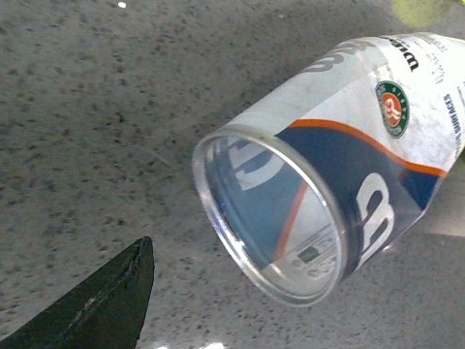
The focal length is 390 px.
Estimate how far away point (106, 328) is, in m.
0.076
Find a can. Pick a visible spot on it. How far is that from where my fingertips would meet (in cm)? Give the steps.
Where the fingertips would meet: at (306, 254), depth ≈ 10.2 cm
Can: at (325, 170), depth ≈ 12.6 cm
Forward = object depth - fingertip depth = 12.6 - 10.2 = 2.4 cm
Right of the fingertips ≈ 0.8 cm
Down from the fingertips ≈ -2.2 cm
Total distance = √(forward² + right² + down²) = √(2.4² + 0.8² + (-2.2)²) = 3.4 cm
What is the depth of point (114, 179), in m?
0.144
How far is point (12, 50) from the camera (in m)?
0.122
